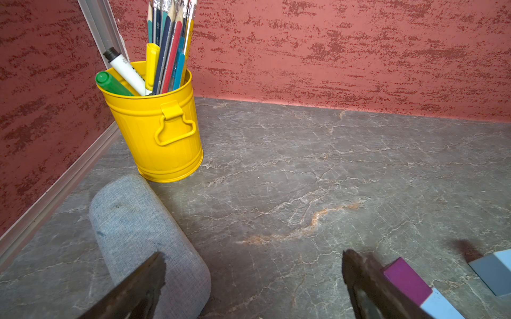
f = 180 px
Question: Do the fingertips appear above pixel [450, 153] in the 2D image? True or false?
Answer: False.

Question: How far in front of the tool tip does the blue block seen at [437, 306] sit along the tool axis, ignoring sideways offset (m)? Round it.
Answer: About 0.02 m.

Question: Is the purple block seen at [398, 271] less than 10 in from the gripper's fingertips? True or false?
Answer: True.

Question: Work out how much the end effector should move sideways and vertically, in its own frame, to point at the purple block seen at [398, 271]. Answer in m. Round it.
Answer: Right by 0.13 m; down by 0.07 m.

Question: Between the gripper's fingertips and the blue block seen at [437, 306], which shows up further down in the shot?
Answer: The blue block seen at [437, 306].

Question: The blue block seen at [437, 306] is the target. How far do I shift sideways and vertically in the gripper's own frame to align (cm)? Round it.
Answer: Right by 16 cm; down by 9 cm.

